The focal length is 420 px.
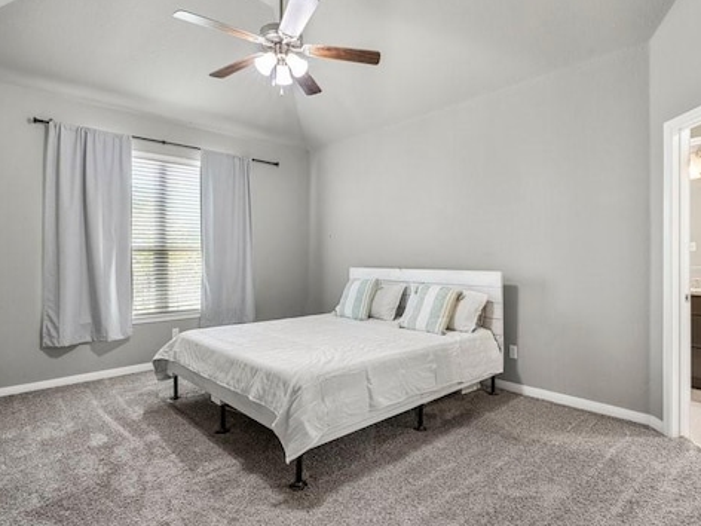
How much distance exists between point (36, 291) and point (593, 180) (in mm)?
4940

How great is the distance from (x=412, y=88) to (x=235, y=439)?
3495 millimetres

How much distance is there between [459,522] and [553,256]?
2322 millimetres

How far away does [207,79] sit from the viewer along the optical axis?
4.36 m

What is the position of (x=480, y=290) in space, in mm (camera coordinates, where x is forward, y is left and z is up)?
(3736, -1198, -251)

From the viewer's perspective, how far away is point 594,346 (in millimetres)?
3170

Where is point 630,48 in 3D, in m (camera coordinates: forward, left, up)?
(2.95, -2.08, 1.59)

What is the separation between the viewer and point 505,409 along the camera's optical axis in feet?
10.7

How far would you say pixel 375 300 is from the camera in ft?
14.1

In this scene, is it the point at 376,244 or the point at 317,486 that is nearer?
the point at 317,486

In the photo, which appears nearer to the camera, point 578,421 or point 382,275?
point 578,421

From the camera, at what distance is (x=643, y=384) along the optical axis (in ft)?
9.53

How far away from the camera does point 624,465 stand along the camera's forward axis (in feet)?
7.66

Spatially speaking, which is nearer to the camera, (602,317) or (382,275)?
(602,317)

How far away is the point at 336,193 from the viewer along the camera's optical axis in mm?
5568

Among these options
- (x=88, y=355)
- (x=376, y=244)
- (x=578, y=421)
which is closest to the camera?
(x=578, y=421)

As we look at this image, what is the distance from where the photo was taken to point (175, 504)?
2.11 metres

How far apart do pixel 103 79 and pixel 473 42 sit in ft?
11.2

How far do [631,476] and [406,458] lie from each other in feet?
4.13

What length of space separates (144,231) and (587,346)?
4489 millimetres

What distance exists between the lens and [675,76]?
2591 millimetres

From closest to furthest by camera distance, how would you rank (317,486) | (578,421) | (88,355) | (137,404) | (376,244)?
(317,486), (578,421), (137,404), (88,355), (376,244)

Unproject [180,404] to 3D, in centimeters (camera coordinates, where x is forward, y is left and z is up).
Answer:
(353, 139, -117)
